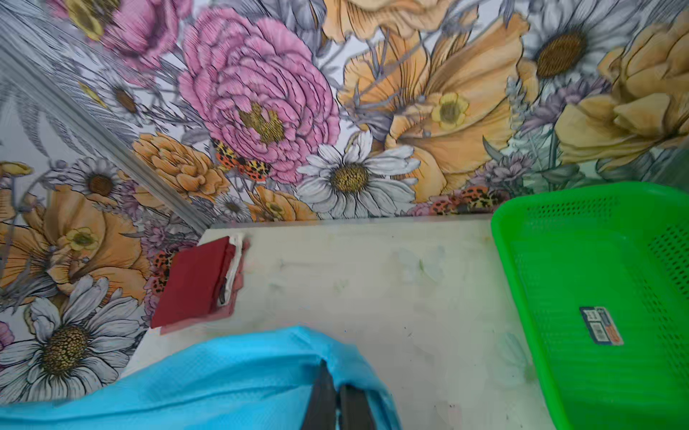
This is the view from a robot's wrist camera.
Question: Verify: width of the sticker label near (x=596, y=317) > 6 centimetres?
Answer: no

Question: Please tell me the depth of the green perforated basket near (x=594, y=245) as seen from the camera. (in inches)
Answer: Around 17.4 inches.

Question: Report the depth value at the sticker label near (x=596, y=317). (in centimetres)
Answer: 38.2 centimetres or so.

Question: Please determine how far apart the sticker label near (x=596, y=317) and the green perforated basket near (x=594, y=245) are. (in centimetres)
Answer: About 13.2 centimetres apart.

